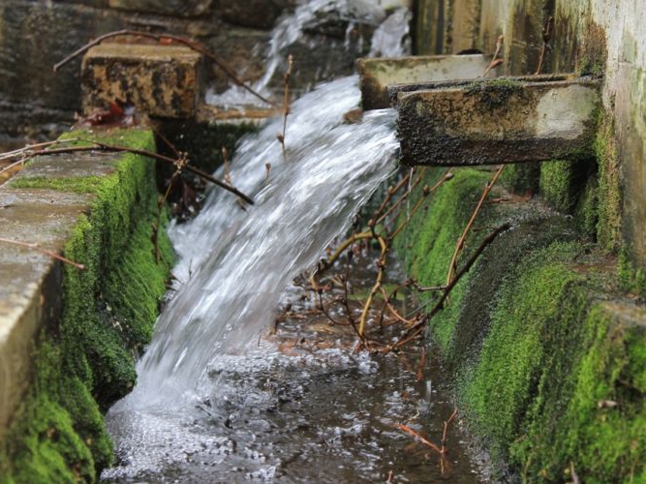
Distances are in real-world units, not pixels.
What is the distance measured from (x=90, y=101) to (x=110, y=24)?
1.57 meters

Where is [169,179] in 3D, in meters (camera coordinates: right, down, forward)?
(-0.95, -0.38, 6.15)

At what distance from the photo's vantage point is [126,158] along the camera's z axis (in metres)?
4.95

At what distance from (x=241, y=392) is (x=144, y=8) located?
171 inches

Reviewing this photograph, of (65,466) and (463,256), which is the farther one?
(463,256)

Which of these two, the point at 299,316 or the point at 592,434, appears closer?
the point at 592,434

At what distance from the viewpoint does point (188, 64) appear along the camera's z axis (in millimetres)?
6065

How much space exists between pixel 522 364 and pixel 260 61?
15.7 feet

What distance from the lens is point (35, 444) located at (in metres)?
2.52

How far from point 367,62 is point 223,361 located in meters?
1.83

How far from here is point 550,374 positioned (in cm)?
294

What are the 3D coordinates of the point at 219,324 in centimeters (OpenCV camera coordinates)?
(-45, 36, 435)

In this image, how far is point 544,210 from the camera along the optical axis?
4048 millimetres

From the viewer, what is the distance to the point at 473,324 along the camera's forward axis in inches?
154

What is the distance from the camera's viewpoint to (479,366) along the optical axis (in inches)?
145

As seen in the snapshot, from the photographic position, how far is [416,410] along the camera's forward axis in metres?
3.77

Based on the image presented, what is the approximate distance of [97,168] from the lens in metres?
4.54

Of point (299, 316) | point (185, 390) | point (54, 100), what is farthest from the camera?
point (54, 100)

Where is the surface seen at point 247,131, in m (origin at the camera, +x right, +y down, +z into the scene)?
(-0.48, -0.71, 6.37)

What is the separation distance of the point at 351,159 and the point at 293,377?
0.96 metres

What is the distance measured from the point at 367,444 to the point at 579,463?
0.98m

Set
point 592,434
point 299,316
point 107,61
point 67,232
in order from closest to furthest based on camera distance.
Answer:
point 592,434
point 67,232
point 299,316
point 107,61

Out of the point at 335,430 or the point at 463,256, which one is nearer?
the point at 335,430
